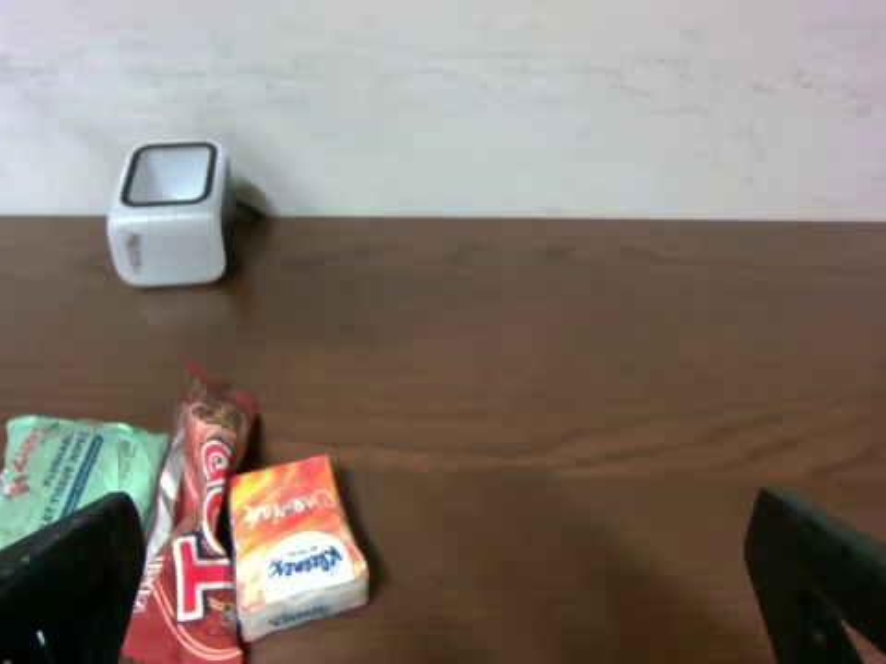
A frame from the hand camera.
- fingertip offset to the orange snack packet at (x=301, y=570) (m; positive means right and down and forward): (-0.055, 0.115, 0.105)
